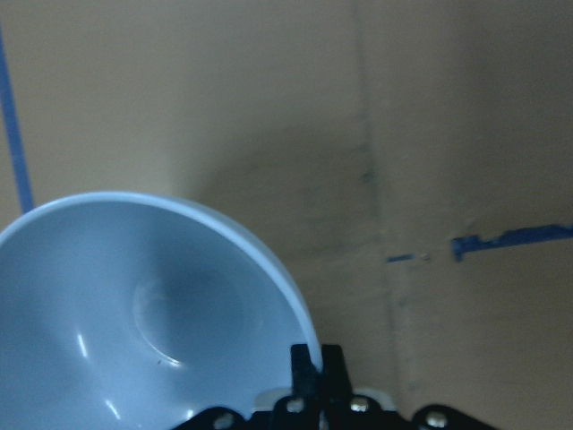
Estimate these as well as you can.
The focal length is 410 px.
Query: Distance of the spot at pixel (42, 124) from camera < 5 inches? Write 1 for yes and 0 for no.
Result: 0
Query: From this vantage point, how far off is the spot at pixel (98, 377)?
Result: It's roughly 8 inches from the lens.
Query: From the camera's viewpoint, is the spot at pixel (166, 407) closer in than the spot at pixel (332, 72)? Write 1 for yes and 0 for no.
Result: 1
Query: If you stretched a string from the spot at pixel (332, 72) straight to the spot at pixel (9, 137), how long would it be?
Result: Around 9 inches, point to point.
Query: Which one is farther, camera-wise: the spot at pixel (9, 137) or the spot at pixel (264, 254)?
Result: That's the spot at pixel (9, 137).
